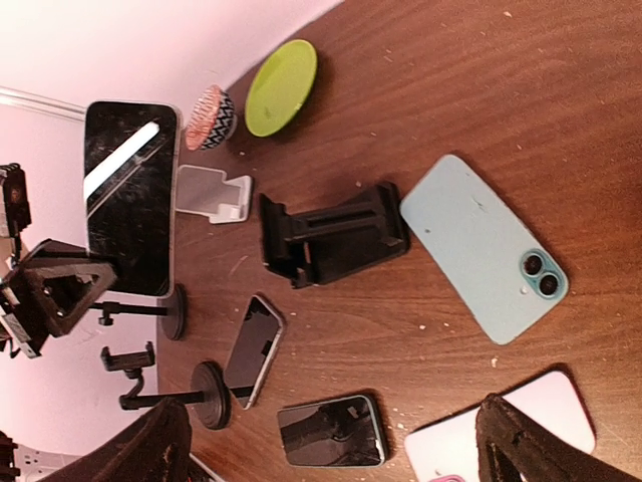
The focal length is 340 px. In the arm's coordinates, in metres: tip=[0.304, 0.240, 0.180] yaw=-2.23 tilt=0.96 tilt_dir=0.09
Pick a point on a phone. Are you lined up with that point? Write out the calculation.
Phone: pixel (507, 278)
Spot straight below the gripper: (501, 351)
Offset right in the image ~ 0.009 m
Offset up in the image ~ 0.052 m
Image right, in the arm's axes = (cos(yaw), sin(yaw)) = (cos(-2.23), sin(-2.23)) = (-0.612, -0.790)
Image up, in the arm's axes = (-sin(yaw), cos(yaw)) = (0.790, -0.612)
Move = offset right * image right + offset up * image up = 0.009 * (-0.612, -0.790) + 0.052 * (0.790, -0.612) = (0.036, -0.039) m
Goal = tip + move = (0.304, 0.240) + (0.036, -0.039) = (0.340, 0.201) m
Length of the move = sqrt(0.036**2 + (-0.039)**2) = 0.053 m
Lined up (within 0.02 m)? 0.053 >= 0.02, so no
